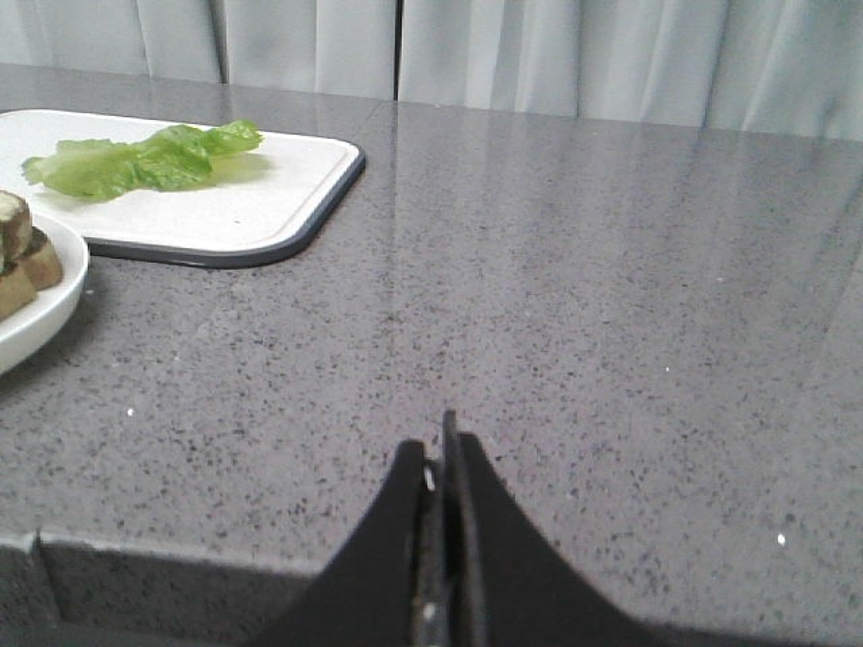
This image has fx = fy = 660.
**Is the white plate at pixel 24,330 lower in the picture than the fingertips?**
Nope

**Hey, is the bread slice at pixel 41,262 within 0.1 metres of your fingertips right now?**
Nope

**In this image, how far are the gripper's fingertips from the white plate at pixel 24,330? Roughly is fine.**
0.20 metres

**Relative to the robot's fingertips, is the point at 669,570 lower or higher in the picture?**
Lower

